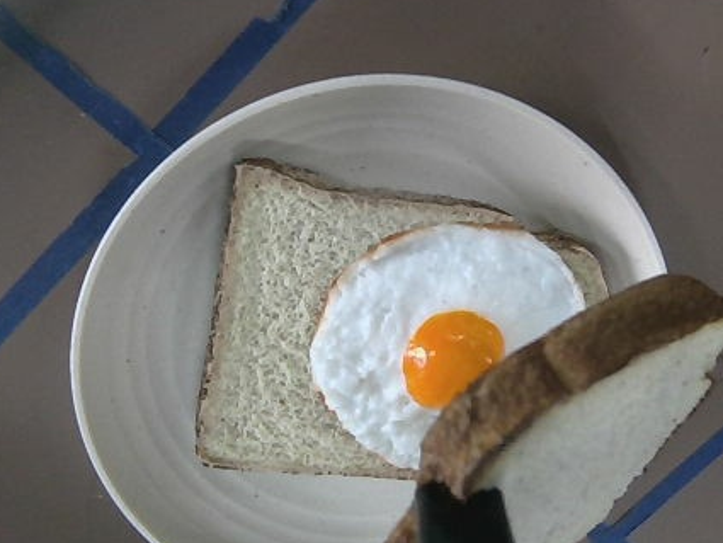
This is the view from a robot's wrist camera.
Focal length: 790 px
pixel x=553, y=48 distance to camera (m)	0.26
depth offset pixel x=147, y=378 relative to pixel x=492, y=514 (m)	0.13
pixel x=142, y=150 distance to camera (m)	0.26
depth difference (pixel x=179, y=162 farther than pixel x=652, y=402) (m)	0.07
